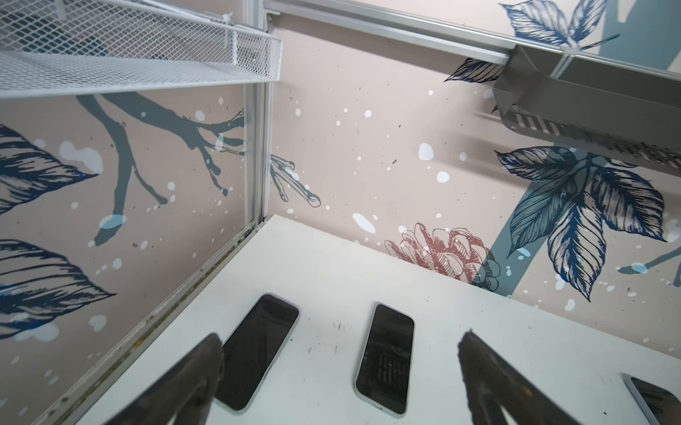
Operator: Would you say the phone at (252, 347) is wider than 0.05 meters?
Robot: Yes
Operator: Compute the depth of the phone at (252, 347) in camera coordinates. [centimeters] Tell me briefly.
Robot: The camera is separated from the phone at (252, 347) by 33.9 centimeters.
